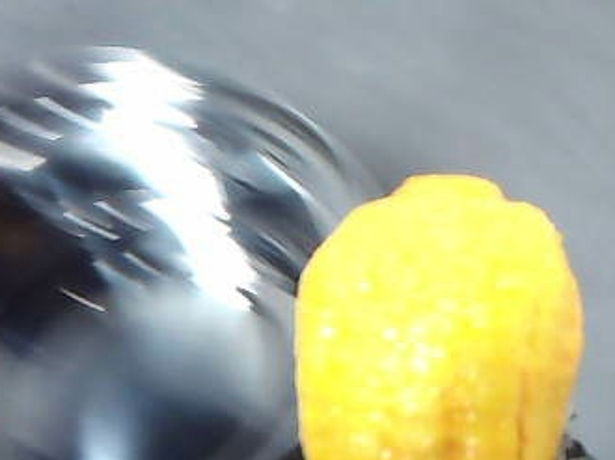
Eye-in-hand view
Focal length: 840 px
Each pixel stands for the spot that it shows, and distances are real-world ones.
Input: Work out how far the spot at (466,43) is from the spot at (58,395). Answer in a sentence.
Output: The spot at (58,395) lies at a distance from the spot at (466,43) of about 33.5 centimetres.
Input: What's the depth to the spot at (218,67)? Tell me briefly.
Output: The spot at (218,67) is at a depth of 57.1 centimetres.
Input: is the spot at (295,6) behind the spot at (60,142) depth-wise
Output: Yes
